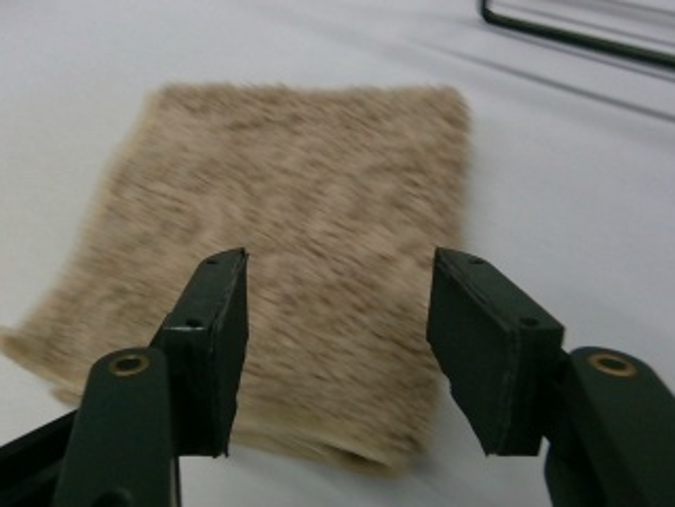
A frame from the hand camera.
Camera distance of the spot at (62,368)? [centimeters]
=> ~14.9 cm.
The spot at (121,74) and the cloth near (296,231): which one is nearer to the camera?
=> The cloth near (296,231).
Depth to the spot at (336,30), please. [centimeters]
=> ~22.4 cm.
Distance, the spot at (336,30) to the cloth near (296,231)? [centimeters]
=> ~11.7 cm.
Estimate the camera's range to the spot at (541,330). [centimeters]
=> ~6.9 cm.
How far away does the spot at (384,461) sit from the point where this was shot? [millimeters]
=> ~124 mm.
